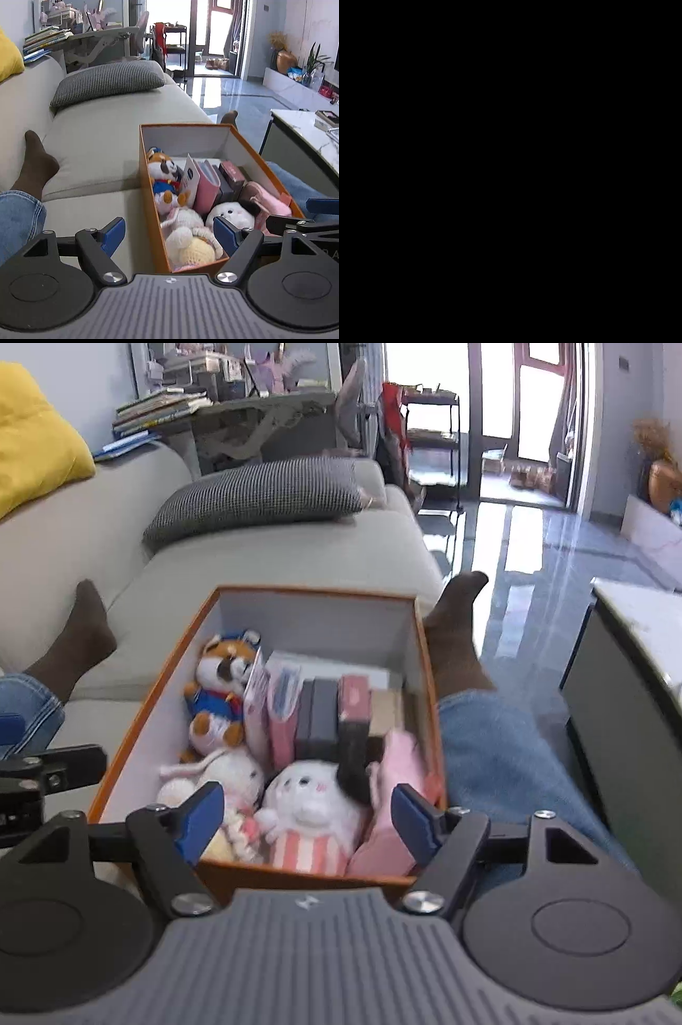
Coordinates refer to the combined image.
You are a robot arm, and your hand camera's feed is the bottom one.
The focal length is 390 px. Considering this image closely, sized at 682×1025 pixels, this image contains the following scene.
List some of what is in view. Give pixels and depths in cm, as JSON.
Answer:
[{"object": "dark case", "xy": [322, 716], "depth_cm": 30.2}, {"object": "fox plush", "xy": [219, 684], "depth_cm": 32.7}, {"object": "orange box", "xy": [148, 711], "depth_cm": 26.6}, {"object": "sofa", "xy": [263, 564], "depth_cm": 67.5}, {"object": "pink-topped box", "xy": [353, 705], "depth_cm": 30.0}, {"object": "white bunny plush", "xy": [308, 805], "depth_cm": 24.9}]

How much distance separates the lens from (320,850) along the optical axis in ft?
0.775

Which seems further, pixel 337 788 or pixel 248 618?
pixel 248 618

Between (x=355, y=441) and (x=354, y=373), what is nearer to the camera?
(x=354, y=373)

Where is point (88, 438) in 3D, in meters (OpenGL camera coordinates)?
(-0.742, 0.764, -0.829)

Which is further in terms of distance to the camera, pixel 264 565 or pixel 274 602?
pixel 264 565

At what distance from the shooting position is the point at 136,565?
29.58 inches

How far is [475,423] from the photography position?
1870 mm

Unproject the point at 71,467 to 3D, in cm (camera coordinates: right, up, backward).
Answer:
(-53.8, 45.6, -56.9)

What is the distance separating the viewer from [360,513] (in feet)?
2.848

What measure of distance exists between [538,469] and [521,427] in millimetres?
546

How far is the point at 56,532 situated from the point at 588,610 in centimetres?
104.6

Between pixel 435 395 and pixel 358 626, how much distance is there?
1958 mm

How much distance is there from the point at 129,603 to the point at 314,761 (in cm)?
53.4

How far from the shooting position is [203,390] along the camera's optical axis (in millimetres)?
1195

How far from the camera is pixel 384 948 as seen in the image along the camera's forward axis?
45 mm

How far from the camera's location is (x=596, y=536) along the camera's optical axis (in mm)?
1875

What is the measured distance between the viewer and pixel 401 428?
1.307 meters
